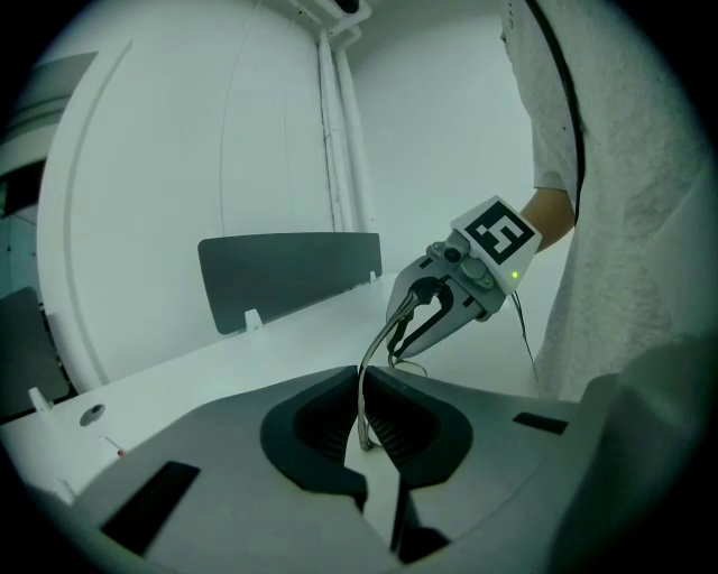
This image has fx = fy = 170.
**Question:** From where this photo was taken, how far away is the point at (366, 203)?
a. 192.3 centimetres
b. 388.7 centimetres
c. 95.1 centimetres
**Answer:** c.

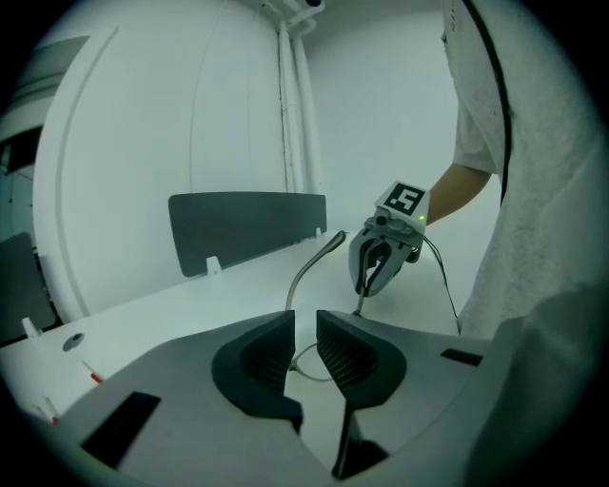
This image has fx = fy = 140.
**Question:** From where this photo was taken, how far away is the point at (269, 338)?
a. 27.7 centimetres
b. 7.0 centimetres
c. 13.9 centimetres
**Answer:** b.

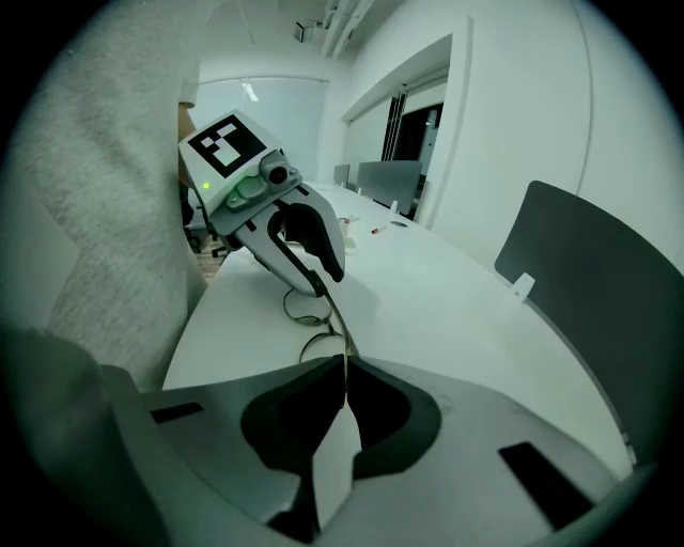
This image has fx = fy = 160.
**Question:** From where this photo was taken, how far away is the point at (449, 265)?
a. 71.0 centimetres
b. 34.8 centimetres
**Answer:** b.

